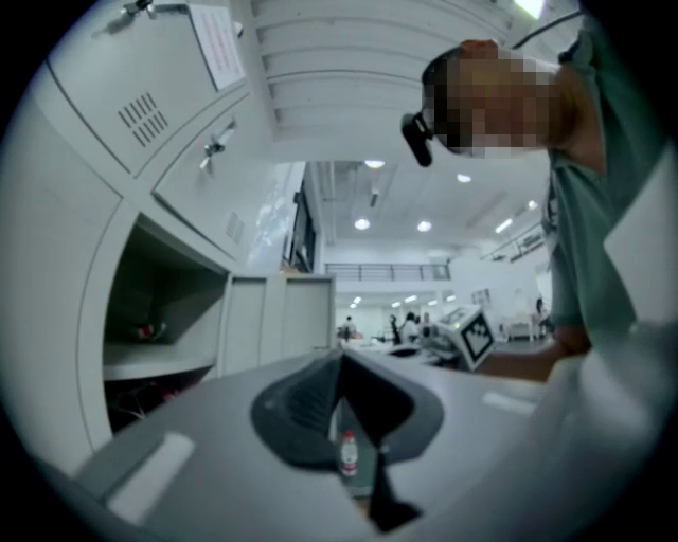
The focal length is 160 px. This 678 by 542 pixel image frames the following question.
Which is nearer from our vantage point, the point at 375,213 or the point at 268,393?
the point at 268,393

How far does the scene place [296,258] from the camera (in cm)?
337.9

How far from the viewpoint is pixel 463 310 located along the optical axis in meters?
0.205

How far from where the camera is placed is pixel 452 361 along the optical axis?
163 mm

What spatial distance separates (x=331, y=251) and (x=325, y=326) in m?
6.339

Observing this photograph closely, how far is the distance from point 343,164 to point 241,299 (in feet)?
14.586

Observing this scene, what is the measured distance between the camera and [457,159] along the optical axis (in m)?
1.082

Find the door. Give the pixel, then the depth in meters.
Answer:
(281, 323), 0.312 meters

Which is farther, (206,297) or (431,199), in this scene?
(431,199)

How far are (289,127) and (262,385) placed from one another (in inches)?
70.51

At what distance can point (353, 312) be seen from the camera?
6.111m

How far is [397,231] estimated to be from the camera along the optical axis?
6249mm

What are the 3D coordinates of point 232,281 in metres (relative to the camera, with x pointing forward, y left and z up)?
(0.334, 0.255, -0.023)

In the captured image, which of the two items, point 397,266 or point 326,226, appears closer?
point 326,226

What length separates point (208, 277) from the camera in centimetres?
35.8

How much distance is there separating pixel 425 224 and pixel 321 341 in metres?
6.670

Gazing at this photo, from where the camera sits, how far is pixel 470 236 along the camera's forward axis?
5.918 metres

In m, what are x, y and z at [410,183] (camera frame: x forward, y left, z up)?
(4.162, -2.061, 2.601)
